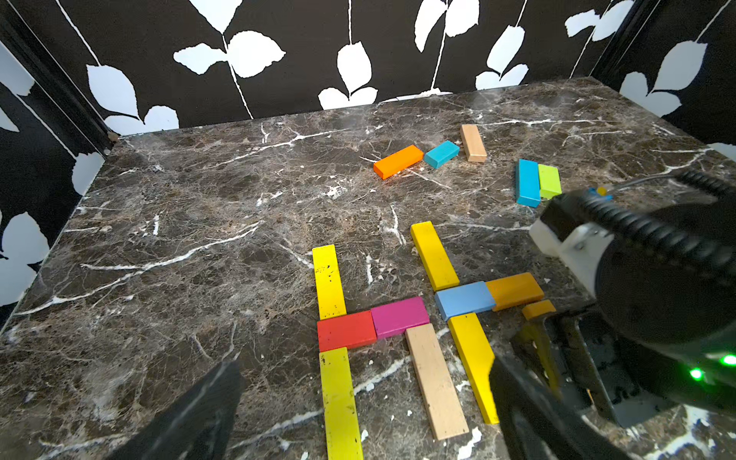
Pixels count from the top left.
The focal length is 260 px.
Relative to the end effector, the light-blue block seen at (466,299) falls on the right.
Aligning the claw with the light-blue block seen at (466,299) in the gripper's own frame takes 11.9 cm right and 11.7 cm down.
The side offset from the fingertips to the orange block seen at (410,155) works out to 8.6 cm right.
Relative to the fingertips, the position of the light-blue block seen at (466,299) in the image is higher.
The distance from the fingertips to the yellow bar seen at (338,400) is 17.4 cm.
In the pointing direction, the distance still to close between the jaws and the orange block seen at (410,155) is 39.0 cm.
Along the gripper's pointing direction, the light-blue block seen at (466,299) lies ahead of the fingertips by 16.2 cm.
